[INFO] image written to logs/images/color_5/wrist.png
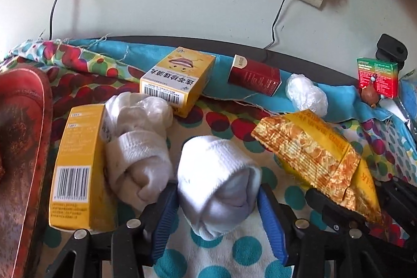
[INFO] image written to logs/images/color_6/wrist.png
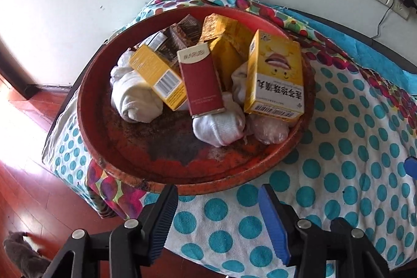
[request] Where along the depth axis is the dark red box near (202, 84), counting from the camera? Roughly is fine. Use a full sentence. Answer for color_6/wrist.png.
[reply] The estimated depth of the dark red box near (202, 84) from the camera is 15 cm.
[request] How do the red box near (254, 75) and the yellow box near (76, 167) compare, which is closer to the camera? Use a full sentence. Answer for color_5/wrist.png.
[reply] Of the red box near (254, 75) and the yellow box near (76, 167), the camera is closer to the yellow box.
